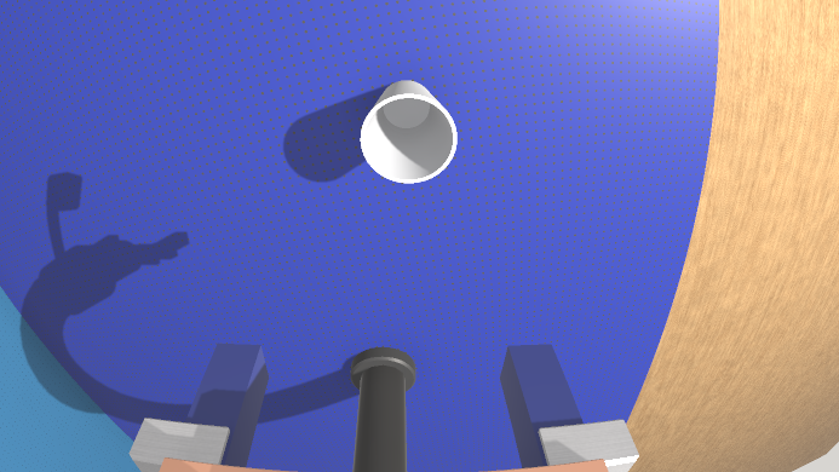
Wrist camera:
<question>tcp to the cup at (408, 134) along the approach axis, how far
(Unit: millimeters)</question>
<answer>I'd say 282 mm.</answer>
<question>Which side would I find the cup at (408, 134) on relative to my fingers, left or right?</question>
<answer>Right, no doubt.</answer>
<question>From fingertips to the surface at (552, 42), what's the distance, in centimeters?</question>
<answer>33.6 cm.</answer>
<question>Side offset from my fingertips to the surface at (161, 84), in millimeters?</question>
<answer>About 215 mm to the left, I think.</answer>
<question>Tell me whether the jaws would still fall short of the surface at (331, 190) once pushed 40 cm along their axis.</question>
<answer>no</answer>
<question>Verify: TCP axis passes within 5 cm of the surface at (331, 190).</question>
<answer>no</answer>
